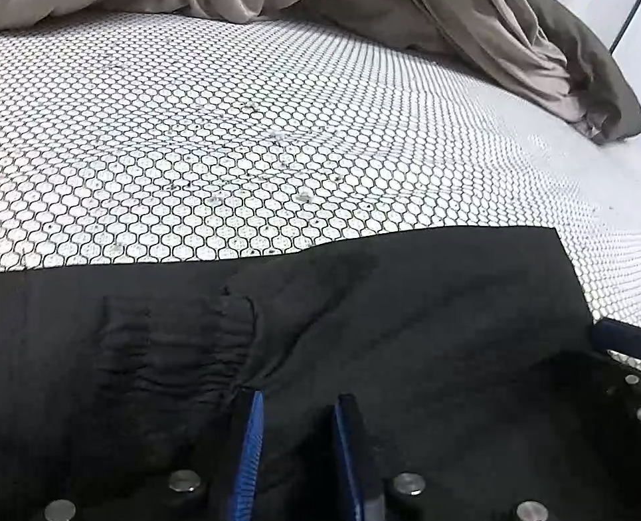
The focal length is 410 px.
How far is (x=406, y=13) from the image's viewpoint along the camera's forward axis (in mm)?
474

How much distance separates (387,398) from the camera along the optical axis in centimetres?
15.1

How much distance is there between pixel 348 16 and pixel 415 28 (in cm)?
9.9

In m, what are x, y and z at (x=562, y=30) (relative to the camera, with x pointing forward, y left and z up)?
(0.593, -0.465, 0.452)

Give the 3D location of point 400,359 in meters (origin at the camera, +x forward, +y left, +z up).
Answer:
(0.166, -0.034, -0.041)

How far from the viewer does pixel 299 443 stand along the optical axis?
131mm

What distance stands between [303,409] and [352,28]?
1.652 feet

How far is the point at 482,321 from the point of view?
19.1 cm

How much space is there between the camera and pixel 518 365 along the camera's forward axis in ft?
0.57

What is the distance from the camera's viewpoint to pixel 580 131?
2.137ft

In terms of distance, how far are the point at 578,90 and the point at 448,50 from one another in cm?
34.0

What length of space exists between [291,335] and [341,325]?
0.073 ft

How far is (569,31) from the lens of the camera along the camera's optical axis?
0.59 m

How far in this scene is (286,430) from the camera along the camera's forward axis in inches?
5.28

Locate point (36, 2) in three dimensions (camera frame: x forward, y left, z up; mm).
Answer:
(253, 253, 251)

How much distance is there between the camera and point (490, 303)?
20.1 centimetres

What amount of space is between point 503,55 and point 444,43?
0.294ft
